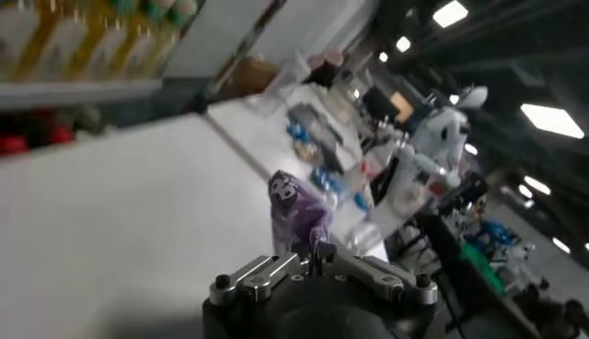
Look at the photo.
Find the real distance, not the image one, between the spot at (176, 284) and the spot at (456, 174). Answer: 81.0 in
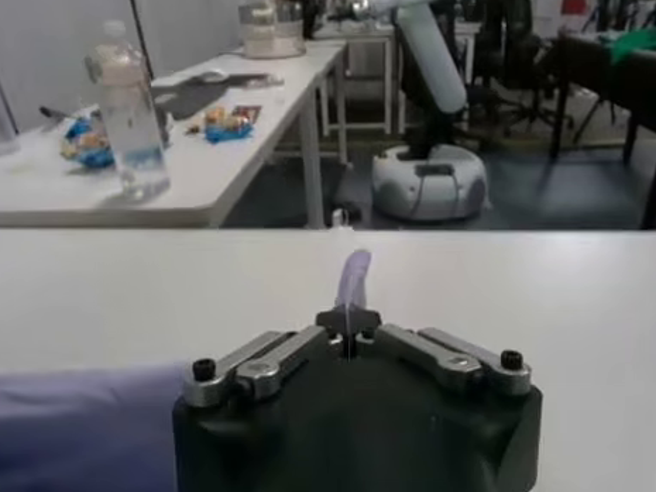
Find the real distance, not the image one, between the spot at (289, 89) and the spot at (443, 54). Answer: 36.0 in
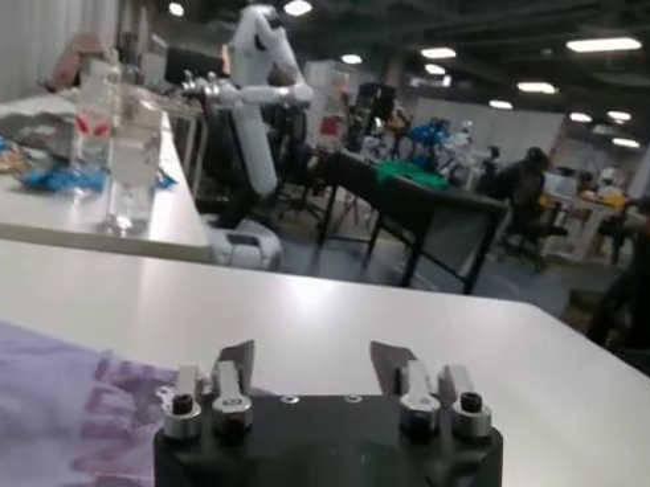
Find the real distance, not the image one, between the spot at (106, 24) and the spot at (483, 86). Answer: 227.4 in
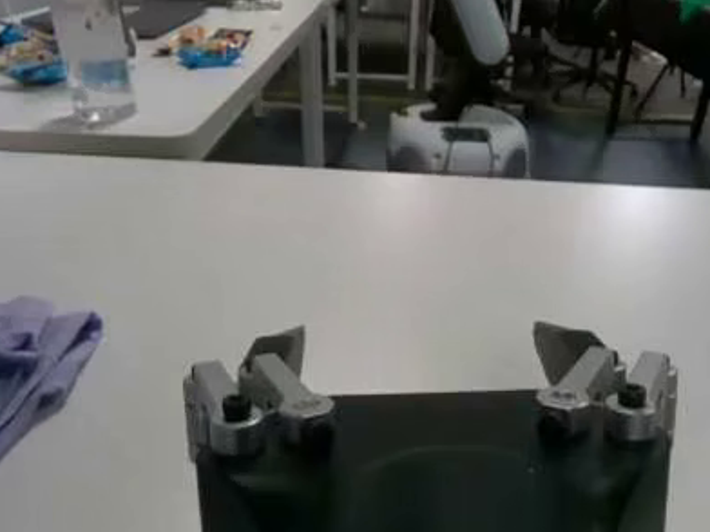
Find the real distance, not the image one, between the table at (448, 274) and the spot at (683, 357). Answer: 7.0 in
